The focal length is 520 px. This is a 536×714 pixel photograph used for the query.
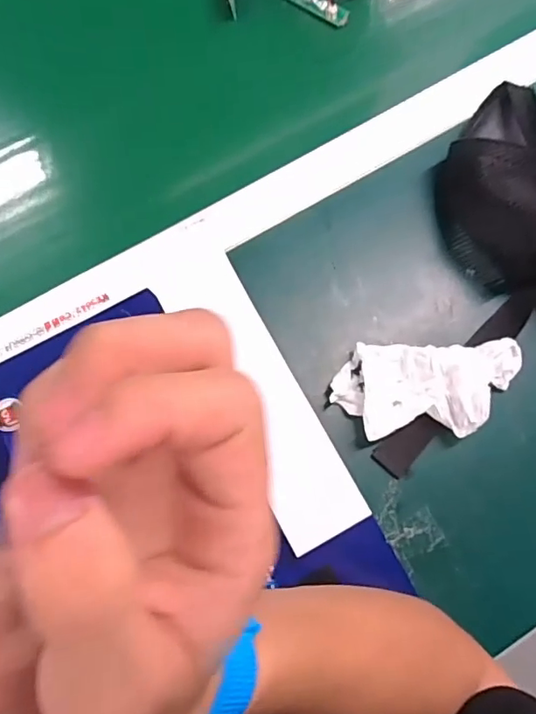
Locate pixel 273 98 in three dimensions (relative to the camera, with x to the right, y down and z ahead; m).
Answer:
(0.008, -0.484, 1.002)

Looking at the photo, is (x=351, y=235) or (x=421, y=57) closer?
(x=351, y=235)

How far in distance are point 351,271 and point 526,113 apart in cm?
16.9

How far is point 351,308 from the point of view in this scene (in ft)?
1.374

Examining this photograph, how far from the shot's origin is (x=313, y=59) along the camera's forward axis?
41.06 inches

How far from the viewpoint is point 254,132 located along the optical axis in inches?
40.67

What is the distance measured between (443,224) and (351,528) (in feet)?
0.820

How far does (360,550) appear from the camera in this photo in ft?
1.202

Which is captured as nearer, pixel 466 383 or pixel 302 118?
pixel 466 383

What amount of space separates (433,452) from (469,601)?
0.102 m

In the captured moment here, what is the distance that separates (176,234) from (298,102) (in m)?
0.784

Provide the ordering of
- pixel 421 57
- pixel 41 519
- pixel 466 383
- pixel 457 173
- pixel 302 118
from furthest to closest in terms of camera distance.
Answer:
pixel 421 57, pixel 302 118, pixel 457 173, pixel 466 383, pixel 41 519

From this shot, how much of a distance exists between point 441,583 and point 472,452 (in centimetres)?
9.6

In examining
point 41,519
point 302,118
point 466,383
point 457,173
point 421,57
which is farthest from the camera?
point 421,57

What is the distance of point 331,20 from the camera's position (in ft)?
1.549

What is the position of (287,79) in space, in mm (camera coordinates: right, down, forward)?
(35, -528, 1024)

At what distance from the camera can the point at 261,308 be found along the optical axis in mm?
406

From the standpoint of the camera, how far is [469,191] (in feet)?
1.353

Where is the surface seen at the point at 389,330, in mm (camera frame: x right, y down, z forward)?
(94, -20, 415)

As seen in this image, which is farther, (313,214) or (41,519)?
(313,214)

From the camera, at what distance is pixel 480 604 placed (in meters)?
0.361

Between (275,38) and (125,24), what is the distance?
0.954 ft

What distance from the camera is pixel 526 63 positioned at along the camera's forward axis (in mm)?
456
